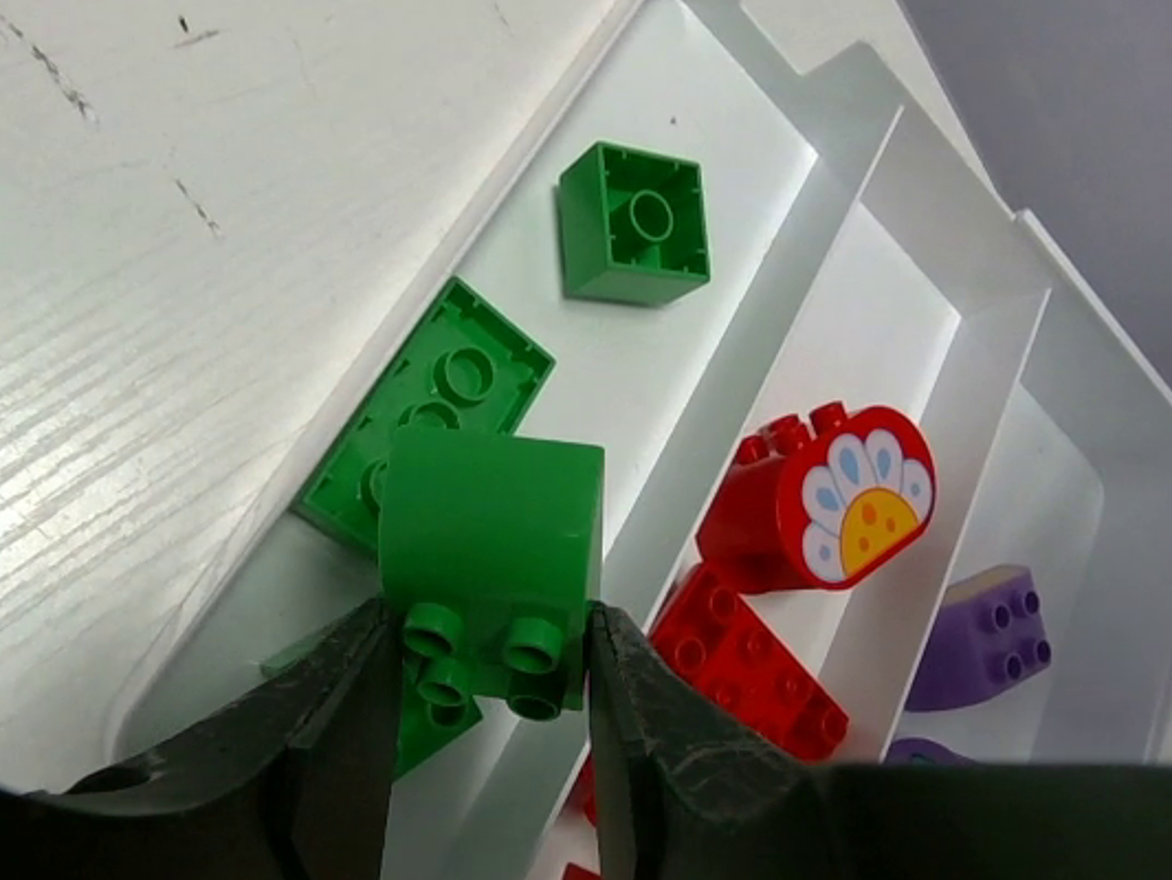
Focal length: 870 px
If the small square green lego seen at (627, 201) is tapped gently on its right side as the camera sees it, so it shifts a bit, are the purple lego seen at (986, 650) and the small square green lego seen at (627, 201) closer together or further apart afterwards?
Further apart.
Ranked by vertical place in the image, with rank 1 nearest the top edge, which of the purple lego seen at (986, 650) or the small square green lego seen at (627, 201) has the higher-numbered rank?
The purple lego.
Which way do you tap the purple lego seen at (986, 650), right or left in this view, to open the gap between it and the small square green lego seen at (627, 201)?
Right.
